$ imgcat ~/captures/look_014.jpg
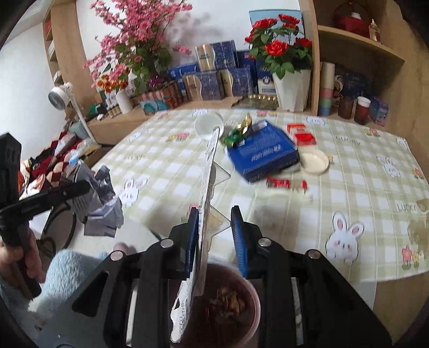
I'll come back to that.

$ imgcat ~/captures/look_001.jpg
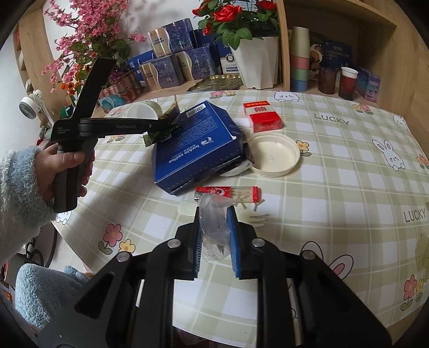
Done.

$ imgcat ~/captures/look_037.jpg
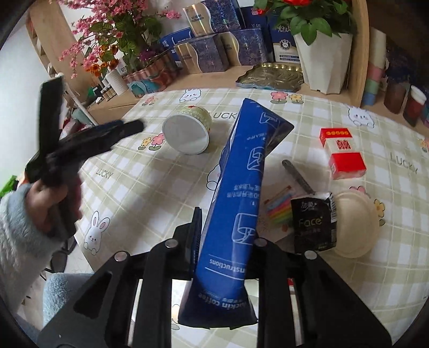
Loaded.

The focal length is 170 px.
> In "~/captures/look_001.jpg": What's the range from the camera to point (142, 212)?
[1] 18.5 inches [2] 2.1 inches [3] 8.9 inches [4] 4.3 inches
3
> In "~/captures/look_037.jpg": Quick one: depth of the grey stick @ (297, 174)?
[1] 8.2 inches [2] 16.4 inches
1
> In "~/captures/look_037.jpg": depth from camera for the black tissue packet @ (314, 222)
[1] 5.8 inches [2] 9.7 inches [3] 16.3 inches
1
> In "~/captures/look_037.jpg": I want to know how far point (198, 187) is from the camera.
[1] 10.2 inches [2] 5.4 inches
1
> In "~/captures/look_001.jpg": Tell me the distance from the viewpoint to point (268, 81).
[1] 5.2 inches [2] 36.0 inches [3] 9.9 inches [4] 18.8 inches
4
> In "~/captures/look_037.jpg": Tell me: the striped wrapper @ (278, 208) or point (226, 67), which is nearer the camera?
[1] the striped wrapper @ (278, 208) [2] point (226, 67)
1
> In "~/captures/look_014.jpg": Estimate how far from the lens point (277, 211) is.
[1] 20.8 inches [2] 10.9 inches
2
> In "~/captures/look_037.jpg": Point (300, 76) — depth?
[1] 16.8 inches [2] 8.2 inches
1
